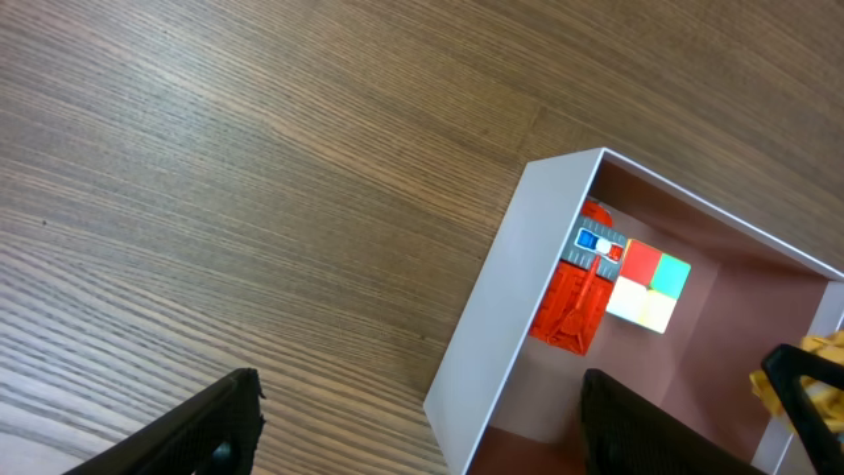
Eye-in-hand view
- the multicoloured puzzle cube located at (654, 272) side relative to gripper (left/right): right
